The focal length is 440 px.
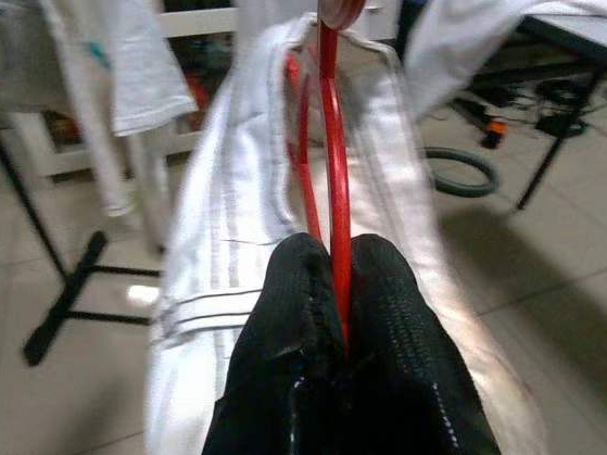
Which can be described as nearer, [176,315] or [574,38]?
[176,315]

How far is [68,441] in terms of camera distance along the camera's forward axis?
2.739 feet

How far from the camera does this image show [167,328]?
12.9cm

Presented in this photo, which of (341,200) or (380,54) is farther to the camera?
(380,54)

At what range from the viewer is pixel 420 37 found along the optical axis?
618mm

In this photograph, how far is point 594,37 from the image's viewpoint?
50.2 centimetres

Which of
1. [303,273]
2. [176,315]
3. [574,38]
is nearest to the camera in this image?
[303,273]

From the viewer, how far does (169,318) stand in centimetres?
13.0

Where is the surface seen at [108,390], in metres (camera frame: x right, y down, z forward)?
(-0.401, 0.333, 0.898)

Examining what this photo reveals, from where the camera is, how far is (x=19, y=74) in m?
0.57

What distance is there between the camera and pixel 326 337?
0.06 meters

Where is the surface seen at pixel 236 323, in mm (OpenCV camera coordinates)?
(-19, 27, 123)

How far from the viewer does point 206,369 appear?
0.390 ft

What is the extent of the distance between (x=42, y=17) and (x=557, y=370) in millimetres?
1178

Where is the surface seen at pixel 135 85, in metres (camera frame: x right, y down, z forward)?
(-0.204, -0.173, 0.524)

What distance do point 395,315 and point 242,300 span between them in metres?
0.07

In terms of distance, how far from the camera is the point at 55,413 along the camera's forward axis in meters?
0.86

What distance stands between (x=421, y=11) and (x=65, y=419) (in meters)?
0.95

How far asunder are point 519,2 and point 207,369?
611 millimetres

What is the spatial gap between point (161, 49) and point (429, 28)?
0.37 meters

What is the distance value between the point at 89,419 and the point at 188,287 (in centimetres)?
89.8

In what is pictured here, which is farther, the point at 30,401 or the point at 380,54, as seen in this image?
the point at 30,401

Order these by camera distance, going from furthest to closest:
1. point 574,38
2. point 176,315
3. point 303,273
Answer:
point 574,38 → point 176,315 → point 303,273
